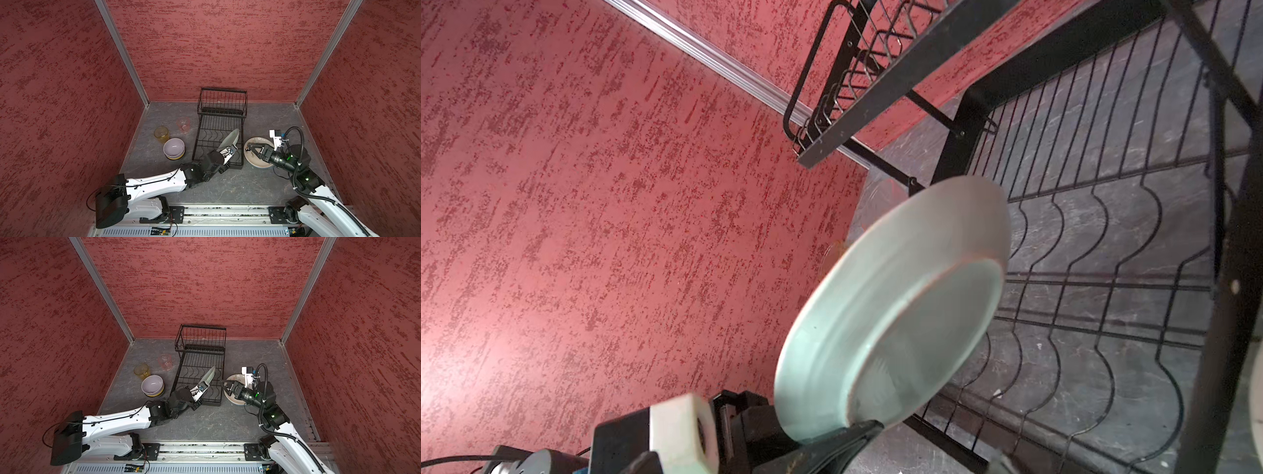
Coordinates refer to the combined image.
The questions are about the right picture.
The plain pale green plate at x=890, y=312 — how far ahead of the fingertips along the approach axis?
Something like 7.4cm.
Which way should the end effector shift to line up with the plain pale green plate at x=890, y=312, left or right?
Right, judging by the image.
